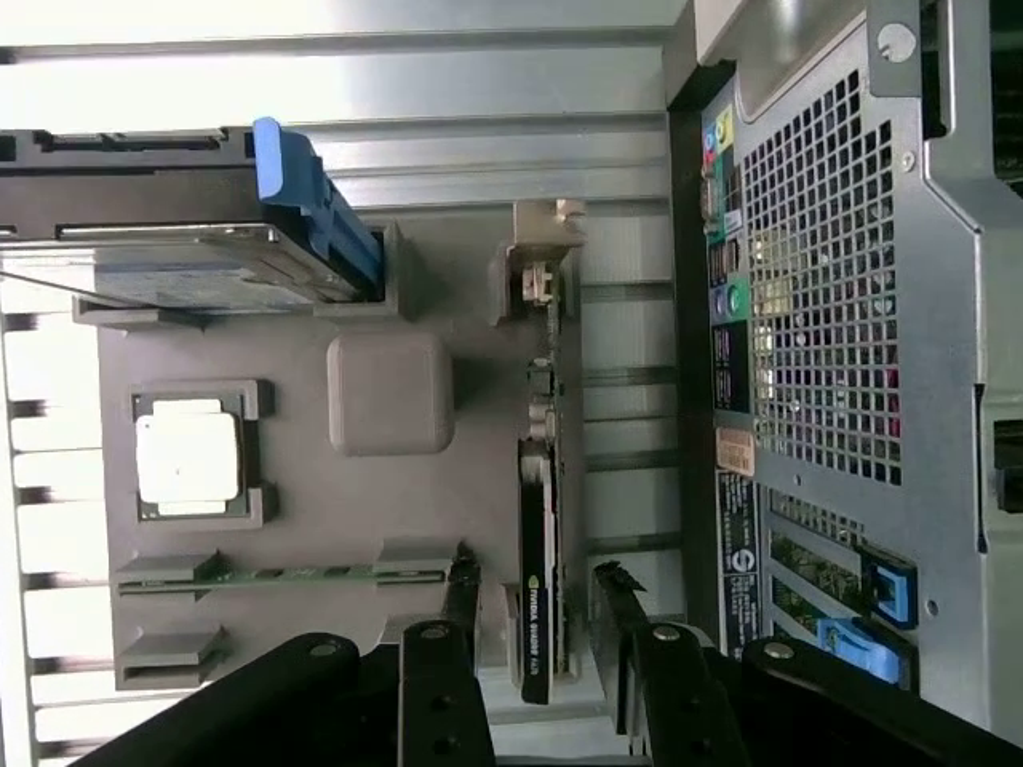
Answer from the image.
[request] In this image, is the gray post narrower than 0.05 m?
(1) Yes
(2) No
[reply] (1) Yes
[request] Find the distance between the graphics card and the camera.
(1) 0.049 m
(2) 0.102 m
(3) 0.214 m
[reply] (3) 0.214 m
